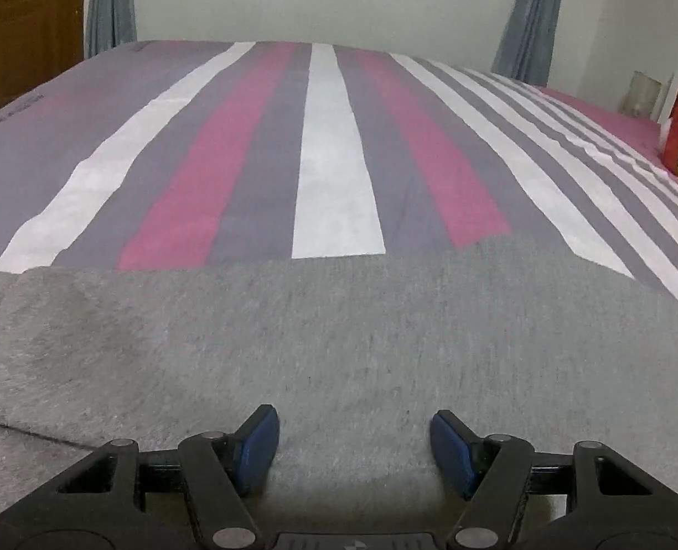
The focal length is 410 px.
Say the depth of the spot at (190, 486). Use inches. No need to be exact. Write numbers in words.

three inches

How much larger is the depth of the spot at (495, 71) than that of the spot at (563, 151) in inches? No need to be exact. Write numbers in words.

forty-five inches

I want to know how far the spot at (288, 365) is from the spot at (563, 151). Use inches. No need to be exact. Write numbers in words.

twenty-three inches

